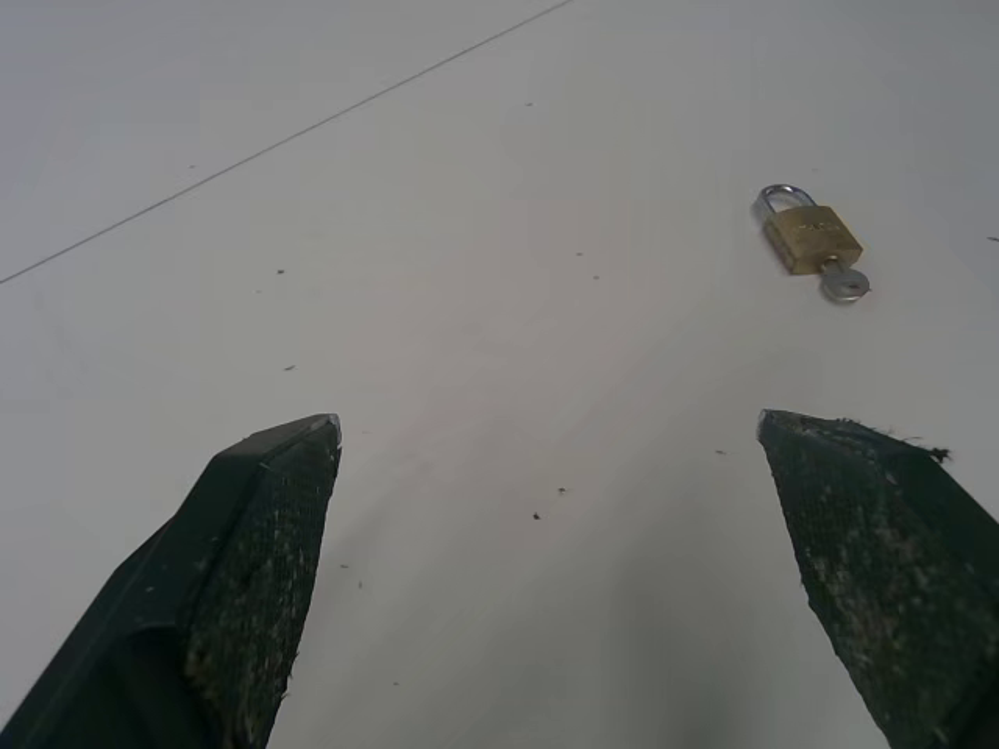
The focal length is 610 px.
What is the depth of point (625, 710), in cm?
11.7
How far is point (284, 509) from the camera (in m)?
0.08
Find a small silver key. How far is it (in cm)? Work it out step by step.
Pixel: (846, 281)
Edges: (822, 277), (865, 294)
Apparent span = √((865 − 822)² + (294 − 277)²) = 46 px
Real span ≈ 1.4 cm
Distance from the camera = focal length × real span / apparent span = 610 × 1.4 / 46 = 18.6 cm
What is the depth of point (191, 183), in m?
0.23
